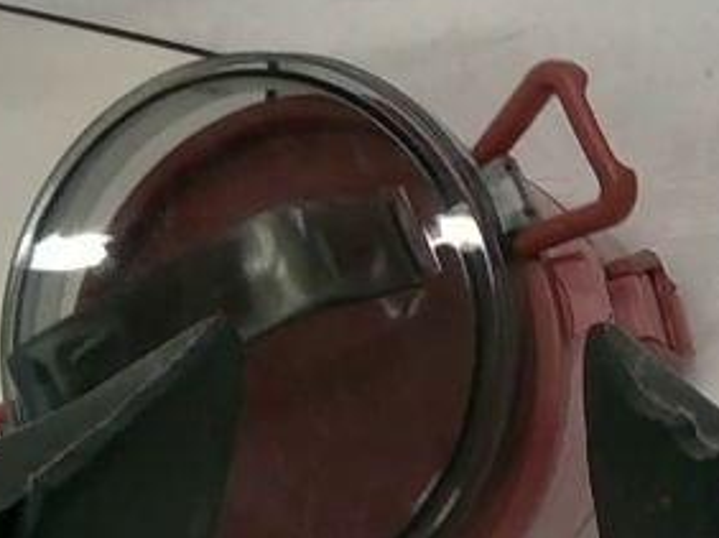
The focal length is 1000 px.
distance from camera to the surface at (44, 470)?
9.0 cm.

Work out how far the surface at (462, 128) is from the camera's viewpoint.
39.3 cm.

The surface at (638, 350) — depth?
12.6 cm.

What's the distance to the surface at (228, 411) from the camera position?
14.4 cm.

When you look at this picture and think about how far things are from the camera, which would you say is nearer, the surface at (702, 52) or the surface at (501, 414)?
The surface at (501, 414).

Let me know the depth of the surface at (370, 95).
24.1 cm.

Judging from the image, how far is the surface at (462, 128) from the surface at (228, 411)?
26.7 cm.

